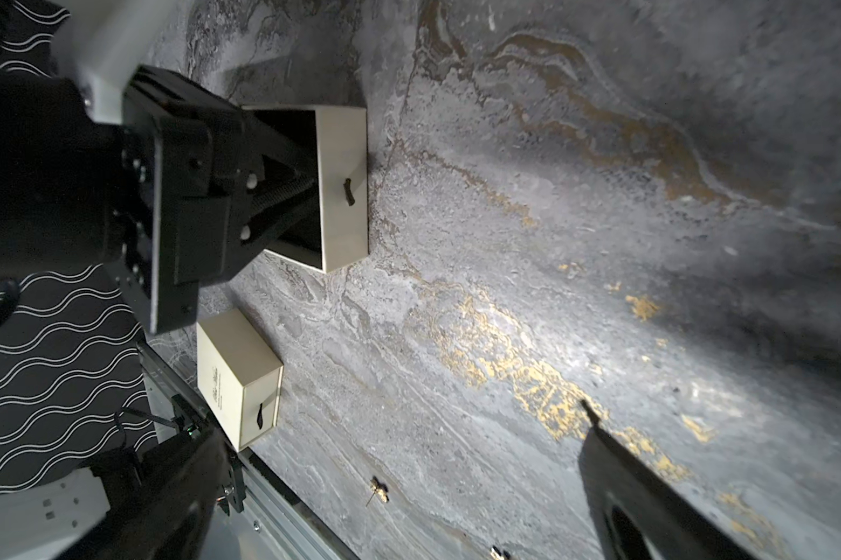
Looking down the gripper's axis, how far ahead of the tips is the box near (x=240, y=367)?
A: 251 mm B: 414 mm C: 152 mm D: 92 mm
C: 152 mm
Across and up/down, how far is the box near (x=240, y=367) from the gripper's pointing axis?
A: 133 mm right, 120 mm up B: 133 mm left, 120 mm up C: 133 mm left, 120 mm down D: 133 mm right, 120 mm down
C: 133 mm left, 120 mm down
